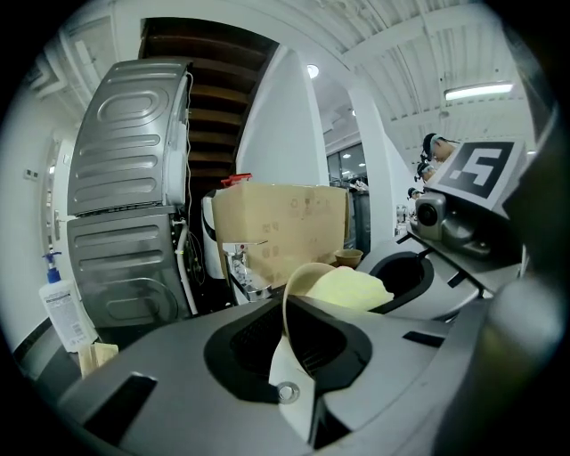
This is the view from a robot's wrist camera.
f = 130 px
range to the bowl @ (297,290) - 134 millimeters
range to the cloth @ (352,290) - 82 millimeters
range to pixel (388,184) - 1089 millimeters
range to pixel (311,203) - 474 millimeters
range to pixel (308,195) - 462 millimeters
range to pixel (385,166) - 1085 millimeters
